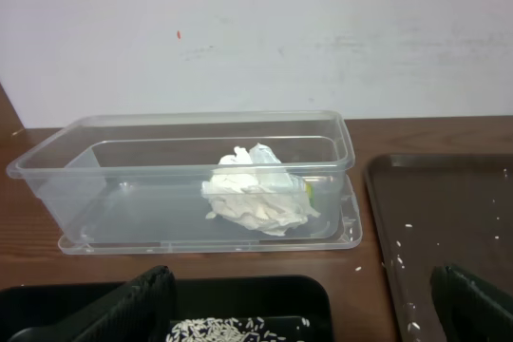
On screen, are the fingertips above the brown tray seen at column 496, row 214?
no
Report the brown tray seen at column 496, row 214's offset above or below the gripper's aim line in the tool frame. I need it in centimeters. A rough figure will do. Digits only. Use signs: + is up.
-13
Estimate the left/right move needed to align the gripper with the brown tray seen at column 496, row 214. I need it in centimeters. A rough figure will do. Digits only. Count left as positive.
-23
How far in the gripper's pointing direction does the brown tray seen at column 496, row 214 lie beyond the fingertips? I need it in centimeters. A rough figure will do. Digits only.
23
